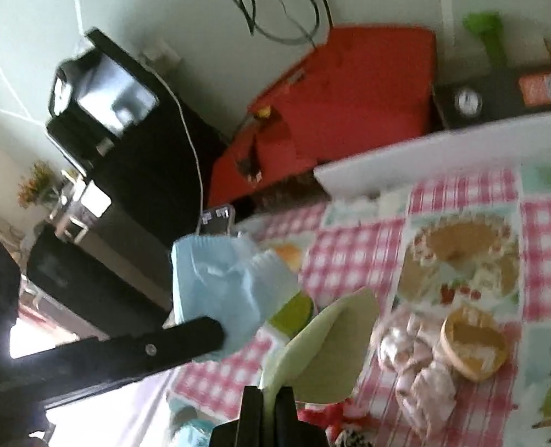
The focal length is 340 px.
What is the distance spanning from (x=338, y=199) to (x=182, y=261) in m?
0.297

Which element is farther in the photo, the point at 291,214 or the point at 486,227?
the point at 291,214

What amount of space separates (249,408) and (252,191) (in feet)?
1.750

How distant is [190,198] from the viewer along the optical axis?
0.726 m

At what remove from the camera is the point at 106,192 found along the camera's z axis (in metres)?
0.641

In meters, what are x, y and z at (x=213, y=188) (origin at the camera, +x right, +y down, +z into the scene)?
(-0.129, -0.076, 0.713)

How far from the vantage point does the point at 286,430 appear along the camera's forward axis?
0.081m

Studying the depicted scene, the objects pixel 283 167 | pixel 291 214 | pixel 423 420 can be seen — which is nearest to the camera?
pixel 423 420

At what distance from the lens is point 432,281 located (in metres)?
0.265

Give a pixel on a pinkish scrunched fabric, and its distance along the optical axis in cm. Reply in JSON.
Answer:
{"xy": [422, 375], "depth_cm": 18.4}

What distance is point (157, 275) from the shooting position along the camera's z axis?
953mm

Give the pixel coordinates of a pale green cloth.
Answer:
(323, 354)

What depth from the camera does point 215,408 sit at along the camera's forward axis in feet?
1.030

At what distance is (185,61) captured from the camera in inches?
30.93

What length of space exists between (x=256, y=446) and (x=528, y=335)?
0.206 metres

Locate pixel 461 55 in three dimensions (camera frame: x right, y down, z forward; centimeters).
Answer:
(33.3, -33.2, 50.0)

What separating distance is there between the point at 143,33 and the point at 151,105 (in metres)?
0.221

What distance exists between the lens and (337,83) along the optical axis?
0.442 meters

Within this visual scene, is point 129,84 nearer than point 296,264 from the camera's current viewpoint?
No
